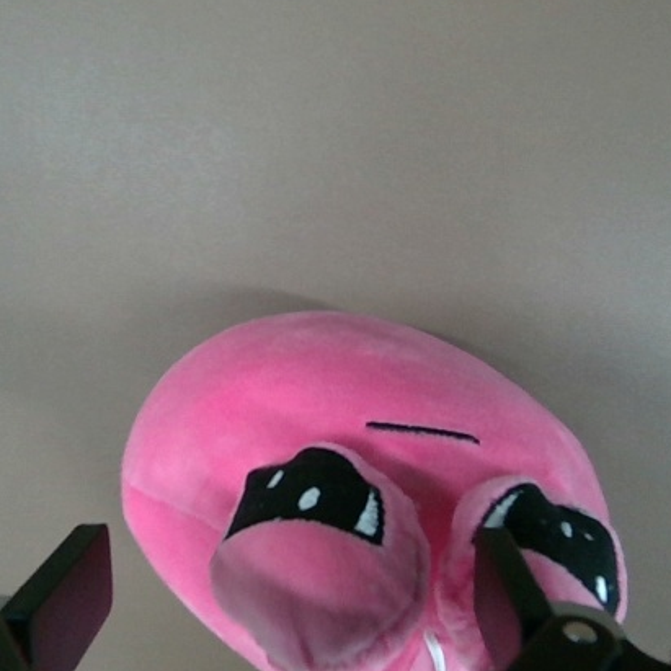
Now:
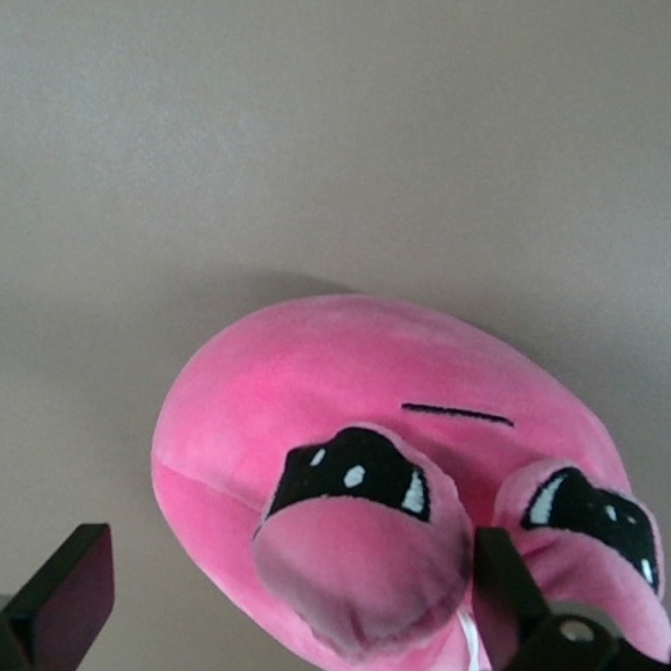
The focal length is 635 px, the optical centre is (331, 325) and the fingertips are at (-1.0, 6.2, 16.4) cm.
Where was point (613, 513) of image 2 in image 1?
[568, 529]
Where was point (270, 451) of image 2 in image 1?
[234, 472]
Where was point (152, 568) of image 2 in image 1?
[126, 588]
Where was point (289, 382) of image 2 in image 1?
[254, 402]
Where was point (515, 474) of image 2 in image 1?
[471, 491]
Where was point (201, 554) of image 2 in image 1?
[170, 575]
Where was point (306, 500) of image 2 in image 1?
[259, 523]
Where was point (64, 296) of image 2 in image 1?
[37, 315]
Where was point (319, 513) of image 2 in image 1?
[271, 537]
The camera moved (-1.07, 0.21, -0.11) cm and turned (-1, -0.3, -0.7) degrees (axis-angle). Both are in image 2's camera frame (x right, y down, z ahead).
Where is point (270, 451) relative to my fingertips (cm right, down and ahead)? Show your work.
In image 1: (234, 472)
Lens distortion: small
Without the rotation = (234, 472) rotated by (1, 0.3, 0.7) degrees = (236, 459)
Shift in x = 236 - 270 = -34 px
Pixels from centre = 236 - 331 = -95 px
Depth = (focal length * move right - pixels from centre * move ahead) / shift = (635 * (-1.07) - (-95) * (-0.11)) / (-34) = (-679.45 - 10.45) / (-34) = -689.9 / (-34) = 20.3 cm
Right of the camera = (x - centre x) * depth / focal length = (270 - 331) * 20.3 / 635 = -2.0 cm
Down from the camera = (y - centre y) * depth / focal length = (451 - 325) * 20.3 / 635 = 4.0 cm
Offset = (right, down, depth) - fingertips = (-2.0, 4.0, 20.3) - (-1.0, 6.2, 16.4) = (-1.0, -2.2, 3.9) cm
Would closing now pinch that exact spot? no
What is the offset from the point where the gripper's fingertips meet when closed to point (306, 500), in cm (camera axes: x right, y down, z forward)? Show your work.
In image 1: (259, 523)
Lens distortion: small
Without the rotation = (259, 523) rotated by (1, 0.3, 0.7) degrees = (260, 510)
Shift in x = 260 - 306 = -46 px
Pixels from centre = 260 - 331 = -71 px
Depth = (focal length * move right - pixels from centre * move ahead) / shift = (635 * (-1.07) - (-71) * (-0.11)) / (-46) = (-679.45 - 7.81) / (-46) = -687.26 / (-46) = 14.9 cm
Right of the camera = (x - centre x) * depth / focal length = (306 - 331) * 14.9 / 635 = -0.6 cm
Down from the camera = (y - centre y) * depth / focal length = (500 - 325) * 14.9 / 635 = 4.1 cm
Offset = (right, down, depth) - fingertips = (-0.6, 4.1, 14.9) - (-1.0, 6.2, 16.4) = (0.4, -2.1, -1.5) cm
Would closing now pinch that exact spot? no
